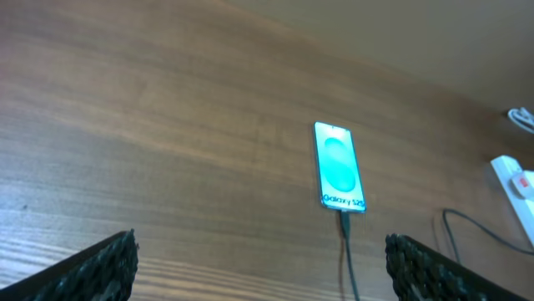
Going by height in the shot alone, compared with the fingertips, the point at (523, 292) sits lower.
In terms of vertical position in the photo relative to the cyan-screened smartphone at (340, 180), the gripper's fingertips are further down.
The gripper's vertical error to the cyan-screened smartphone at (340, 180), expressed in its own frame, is 5.4 inches down.
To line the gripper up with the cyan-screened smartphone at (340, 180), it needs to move 4.1 inches right.
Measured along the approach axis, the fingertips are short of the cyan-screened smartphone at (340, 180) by 10.3 inches.
